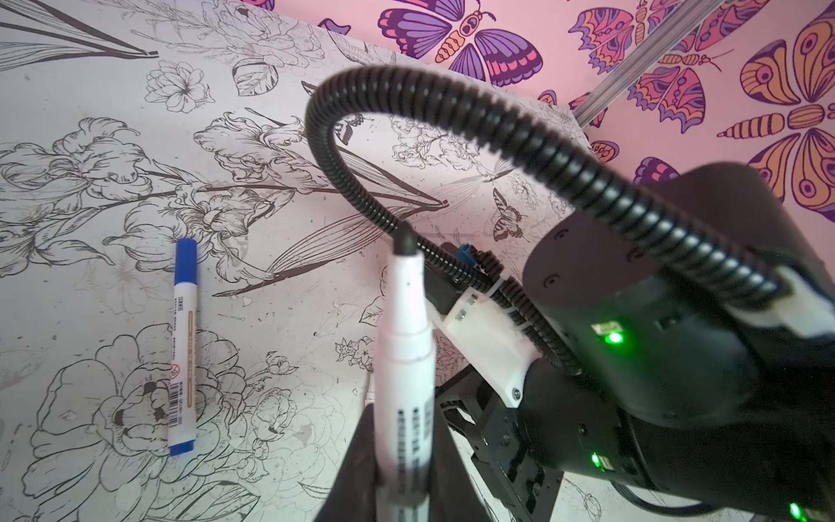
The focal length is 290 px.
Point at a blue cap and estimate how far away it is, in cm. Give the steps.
Pixel: (187, 245)
Opposite edges: (185, 281), (186, 237)
Size in the image = sqrt((186 - 185)^2 + (281 - 237)^2) = 44 px
Actual size ≈ 3.2 cm
Depth = focal length * actual size / size in the image = 290 * 3.2 / 44 = 21.1 cm
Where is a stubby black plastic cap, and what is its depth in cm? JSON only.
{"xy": [404, 236], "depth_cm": 6.0}
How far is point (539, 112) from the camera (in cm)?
61.9
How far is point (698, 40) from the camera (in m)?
0.54
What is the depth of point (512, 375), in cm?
17.2
